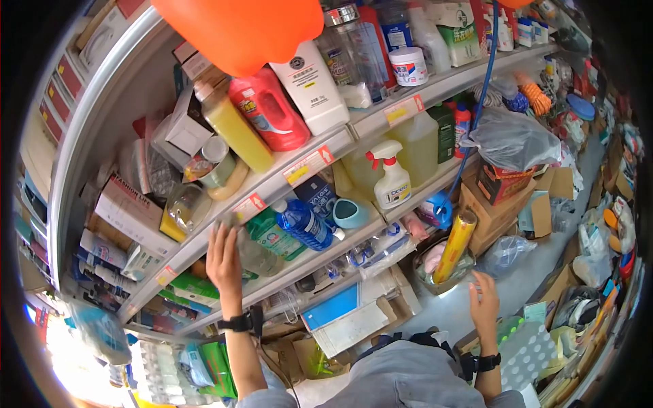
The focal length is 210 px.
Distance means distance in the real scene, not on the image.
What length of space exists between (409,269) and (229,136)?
1.389 m

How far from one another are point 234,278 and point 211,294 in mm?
343

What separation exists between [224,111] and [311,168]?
0.624 feet

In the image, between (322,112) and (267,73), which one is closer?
(267,73)

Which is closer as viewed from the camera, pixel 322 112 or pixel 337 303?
pixel 322 112

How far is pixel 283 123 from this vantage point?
333mm

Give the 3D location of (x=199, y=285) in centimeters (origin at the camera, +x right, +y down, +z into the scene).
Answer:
(-41.3, 23.4, 52.5)

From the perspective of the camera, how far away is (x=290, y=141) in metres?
0.365

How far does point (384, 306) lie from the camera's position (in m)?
0.919

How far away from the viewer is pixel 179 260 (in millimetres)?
396

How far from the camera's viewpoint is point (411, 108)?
1.196ft

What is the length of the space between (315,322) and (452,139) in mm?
1014

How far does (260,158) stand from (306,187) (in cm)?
23.7

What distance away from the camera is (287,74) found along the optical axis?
0.879 feet

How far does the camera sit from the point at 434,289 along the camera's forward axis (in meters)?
1.059

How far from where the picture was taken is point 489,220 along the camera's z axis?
0.648 meters

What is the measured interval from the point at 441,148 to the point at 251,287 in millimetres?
804

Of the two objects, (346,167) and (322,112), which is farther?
(346,167)

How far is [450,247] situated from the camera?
0.821 m

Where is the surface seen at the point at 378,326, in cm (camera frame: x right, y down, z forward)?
(21.3, 53.4, 84.5)

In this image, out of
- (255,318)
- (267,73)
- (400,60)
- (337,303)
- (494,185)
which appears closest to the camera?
(267,73)

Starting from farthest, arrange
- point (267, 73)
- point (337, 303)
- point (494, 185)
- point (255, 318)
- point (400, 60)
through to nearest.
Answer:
point (337, 303)
point (494, 185)
point (255, 318)
point (400, 60)
point (267, 73)

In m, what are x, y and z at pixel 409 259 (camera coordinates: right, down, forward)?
(0.529, 0.334, 1.342)
